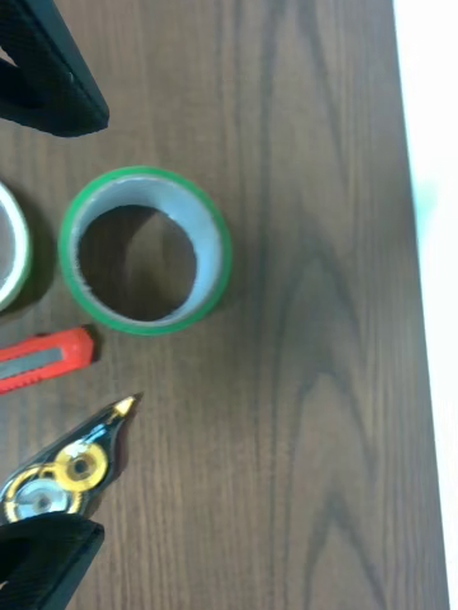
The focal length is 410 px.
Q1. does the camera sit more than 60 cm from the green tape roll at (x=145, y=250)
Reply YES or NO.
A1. NO

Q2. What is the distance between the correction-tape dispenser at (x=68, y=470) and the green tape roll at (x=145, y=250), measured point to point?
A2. about 13 cm

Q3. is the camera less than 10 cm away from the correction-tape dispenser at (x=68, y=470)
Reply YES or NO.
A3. NO

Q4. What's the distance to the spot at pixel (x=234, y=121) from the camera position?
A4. about 25 cm

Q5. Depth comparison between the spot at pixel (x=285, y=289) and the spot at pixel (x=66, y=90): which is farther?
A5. the spot at pixel (x=285, y=289)

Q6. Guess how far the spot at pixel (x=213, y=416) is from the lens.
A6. about 25 cm

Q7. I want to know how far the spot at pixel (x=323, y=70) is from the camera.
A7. about 27 cm

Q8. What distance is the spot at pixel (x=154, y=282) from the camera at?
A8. about 24 cm

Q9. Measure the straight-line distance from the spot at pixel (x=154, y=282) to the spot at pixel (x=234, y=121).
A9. about 11 cm

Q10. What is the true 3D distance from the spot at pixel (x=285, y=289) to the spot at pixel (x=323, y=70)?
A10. about 14 cm

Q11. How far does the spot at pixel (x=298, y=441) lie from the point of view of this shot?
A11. about 26 cm

